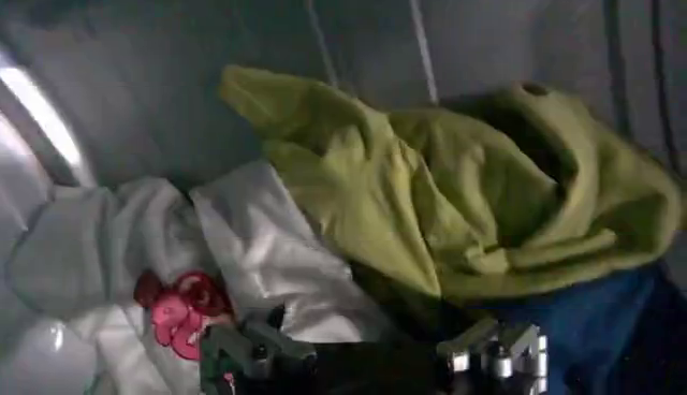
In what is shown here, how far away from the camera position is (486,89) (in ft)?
1.020

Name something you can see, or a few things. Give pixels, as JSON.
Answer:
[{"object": "yellow-green garment", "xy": [430, 203]}, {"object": "curved grey drum wall", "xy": [129, 98]}]

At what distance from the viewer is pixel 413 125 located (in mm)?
318
